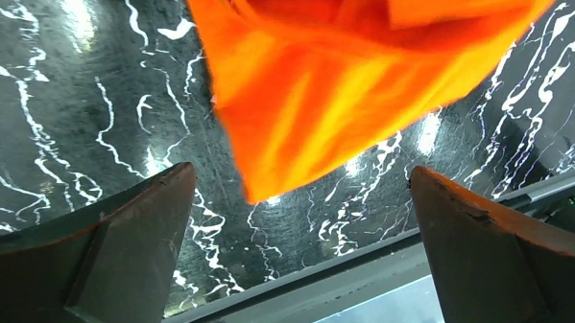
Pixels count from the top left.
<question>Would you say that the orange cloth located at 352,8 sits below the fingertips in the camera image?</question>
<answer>No.</answer>
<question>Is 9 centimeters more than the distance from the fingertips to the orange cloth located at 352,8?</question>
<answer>Yes.</answer>
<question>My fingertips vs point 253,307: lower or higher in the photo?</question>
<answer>Higher.</answer>
